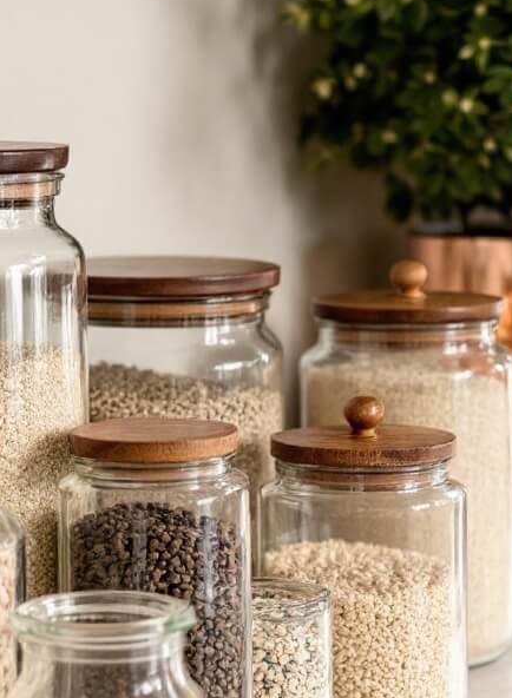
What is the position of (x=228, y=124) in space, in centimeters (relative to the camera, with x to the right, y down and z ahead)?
(-2, -19, 163)

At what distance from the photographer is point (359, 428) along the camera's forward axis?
1.19 meters

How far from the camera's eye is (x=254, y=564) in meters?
1.20

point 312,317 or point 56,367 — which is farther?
point 312,317

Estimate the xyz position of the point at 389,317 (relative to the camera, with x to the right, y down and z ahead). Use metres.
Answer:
(0.09, -0.02, 1.36)

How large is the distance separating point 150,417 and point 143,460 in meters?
0.12

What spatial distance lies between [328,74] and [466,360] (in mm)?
381

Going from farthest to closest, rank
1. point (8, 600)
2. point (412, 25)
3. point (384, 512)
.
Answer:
point (412, 25) → point (384, 512) → point (8, 600)

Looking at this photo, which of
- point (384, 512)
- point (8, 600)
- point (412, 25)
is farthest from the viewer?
point (412, 25)

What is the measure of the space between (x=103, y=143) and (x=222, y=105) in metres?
0.18

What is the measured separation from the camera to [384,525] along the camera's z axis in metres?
1.19

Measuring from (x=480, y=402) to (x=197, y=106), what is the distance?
380mm

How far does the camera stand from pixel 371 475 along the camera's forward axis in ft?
3.82

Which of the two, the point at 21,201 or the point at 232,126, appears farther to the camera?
the point at 232,126

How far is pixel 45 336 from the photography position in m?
1.10

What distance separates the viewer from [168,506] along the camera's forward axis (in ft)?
3.34

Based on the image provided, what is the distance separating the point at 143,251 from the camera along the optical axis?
151 cm

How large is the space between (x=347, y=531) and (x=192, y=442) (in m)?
0.22

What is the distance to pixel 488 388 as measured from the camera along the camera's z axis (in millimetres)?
1371

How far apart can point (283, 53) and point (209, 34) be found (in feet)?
0.44

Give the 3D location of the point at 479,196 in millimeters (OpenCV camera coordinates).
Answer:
(192, -131, 1686)

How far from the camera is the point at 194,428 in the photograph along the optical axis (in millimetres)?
1041
